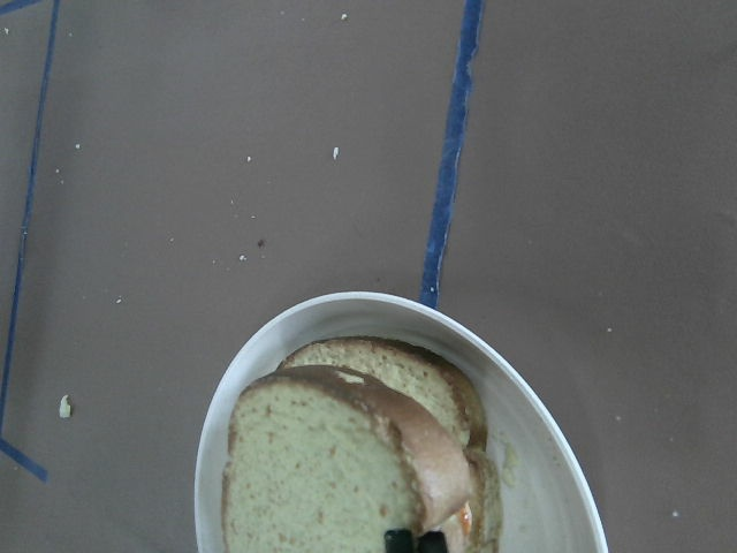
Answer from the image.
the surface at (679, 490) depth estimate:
182 mm
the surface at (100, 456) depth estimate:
381 mm
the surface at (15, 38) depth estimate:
511 mm
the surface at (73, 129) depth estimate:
434 mm
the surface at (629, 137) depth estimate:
198 mm
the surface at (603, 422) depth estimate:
197 mm
